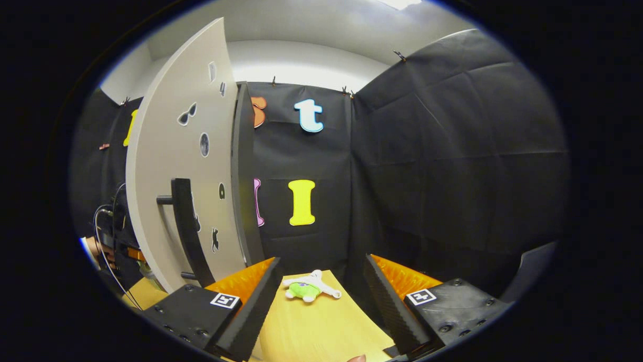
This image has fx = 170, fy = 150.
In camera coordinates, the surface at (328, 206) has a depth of 967 mm.
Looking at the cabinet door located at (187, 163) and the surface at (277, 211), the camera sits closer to the cabinet door located at (187, 163).
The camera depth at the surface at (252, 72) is 794 mm.
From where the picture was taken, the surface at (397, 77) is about 599 mm away.
